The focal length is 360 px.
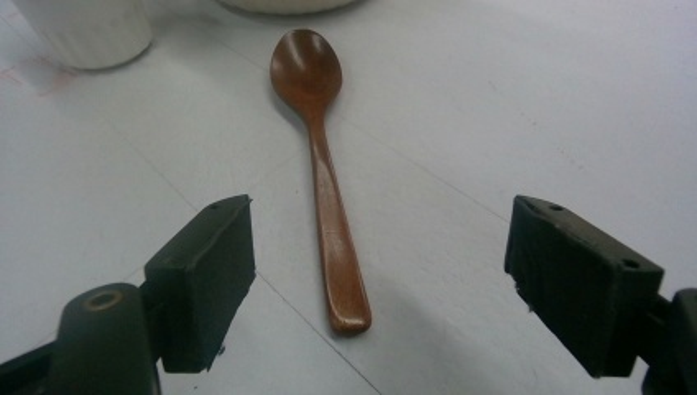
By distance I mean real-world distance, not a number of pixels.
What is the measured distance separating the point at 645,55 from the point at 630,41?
1.6cm

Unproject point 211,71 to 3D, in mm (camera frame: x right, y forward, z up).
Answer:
(-87, 228, 80)

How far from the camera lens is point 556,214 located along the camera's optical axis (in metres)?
0.083

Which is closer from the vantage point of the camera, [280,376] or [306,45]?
[280,376]

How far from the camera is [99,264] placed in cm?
15.1

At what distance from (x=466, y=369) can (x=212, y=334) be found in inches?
3.76

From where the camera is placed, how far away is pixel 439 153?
18.9cm

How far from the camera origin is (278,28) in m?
0.258

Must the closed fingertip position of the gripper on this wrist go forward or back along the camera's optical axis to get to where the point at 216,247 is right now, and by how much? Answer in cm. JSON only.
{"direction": "back", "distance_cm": 3.8}

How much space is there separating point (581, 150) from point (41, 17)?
11.90 inches

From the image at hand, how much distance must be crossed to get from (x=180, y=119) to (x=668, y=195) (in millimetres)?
259

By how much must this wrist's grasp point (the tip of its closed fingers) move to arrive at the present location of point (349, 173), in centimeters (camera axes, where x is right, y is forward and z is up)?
(-0.8, 6.8, 1.8)

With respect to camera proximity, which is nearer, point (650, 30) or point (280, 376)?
point (280, 376)

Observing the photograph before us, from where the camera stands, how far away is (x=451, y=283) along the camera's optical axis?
14.6cm

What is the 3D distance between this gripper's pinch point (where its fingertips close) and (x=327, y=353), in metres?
0.056

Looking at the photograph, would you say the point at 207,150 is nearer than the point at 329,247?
No

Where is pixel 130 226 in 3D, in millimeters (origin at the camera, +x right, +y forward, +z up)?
(-99, 162, -13)

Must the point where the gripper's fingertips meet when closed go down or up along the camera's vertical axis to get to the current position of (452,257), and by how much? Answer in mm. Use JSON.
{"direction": "down", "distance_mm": 20}

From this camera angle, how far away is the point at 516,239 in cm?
9.1

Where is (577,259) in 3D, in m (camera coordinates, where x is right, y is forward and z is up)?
(0.047, 0.072, -0.013)

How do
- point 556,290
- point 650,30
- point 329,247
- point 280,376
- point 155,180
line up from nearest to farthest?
point 556,290, point 280,376, point 329,247, point 155,180, point 650,30

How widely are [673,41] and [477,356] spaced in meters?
0.283

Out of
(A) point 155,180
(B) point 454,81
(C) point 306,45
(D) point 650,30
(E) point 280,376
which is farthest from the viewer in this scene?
(D) point 650,30

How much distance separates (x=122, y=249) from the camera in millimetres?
155

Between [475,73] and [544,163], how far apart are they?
79 mm

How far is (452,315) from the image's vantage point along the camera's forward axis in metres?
0.139

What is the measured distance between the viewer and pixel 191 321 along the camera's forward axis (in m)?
0.066
